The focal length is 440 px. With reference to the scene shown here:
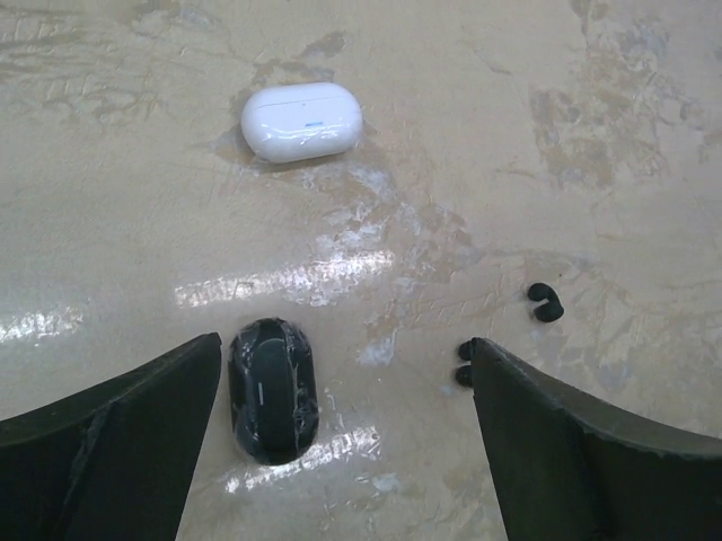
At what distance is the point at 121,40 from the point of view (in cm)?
22.4

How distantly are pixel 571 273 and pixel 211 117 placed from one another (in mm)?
252

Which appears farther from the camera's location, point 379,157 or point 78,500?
point 379,157

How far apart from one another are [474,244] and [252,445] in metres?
0.176

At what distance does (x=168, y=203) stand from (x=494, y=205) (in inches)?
7.84

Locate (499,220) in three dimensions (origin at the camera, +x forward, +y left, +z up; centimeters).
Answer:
(29.2, -8.7, 3.6)

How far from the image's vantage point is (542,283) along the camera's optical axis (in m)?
0.287

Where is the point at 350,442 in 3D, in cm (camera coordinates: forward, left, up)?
(22.8, 0.9, -8.8)

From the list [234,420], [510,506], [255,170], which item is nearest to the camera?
[510,506]

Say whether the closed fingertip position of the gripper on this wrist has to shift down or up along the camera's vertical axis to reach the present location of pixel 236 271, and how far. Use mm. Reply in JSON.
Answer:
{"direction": "up", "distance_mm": 26}

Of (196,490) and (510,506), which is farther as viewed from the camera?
(196,490)

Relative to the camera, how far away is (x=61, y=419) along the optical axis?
76 mm

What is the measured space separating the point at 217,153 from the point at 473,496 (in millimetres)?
236

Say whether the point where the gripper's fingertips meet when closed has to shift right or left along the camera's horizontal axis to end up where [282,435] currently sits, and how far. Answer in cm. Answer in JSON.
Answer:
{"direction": "left", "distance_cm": 3.0}

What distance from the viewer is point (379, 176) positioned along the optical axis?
26.5 centimetres

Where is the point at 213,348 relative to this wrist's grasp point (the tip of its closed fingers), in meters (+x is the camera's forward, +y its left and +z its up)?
(-0.009, 0.041, 0.001)

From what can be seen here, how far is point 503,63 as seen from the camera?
322 millimetres

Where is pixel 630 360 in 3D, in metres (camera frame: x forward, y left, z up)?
(0.313, -0.188, -0.062)

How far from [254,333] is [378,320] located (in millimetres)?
74

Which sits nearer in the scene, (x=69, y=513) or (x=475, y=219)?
(x=69, y=513)

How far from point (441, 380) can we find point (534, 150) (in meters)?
0.181

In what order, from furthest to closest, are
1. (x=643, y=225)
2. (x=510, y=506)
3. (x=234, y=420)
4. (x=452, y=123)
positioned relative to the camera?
(x=643, y=225)
(x=452, y=123)
(x=234, y=420)
(x=510, y=506)

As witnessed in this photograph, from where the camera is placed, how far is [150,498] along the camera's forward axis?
0.099 metres

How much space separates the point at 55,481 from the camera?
69mm

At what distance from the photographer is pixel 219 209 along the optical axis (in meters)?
0.226

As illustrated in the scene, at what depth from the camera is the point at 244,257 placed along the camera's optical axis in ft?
0.742

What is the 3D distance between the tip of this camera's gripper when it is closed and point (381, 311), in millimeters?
102
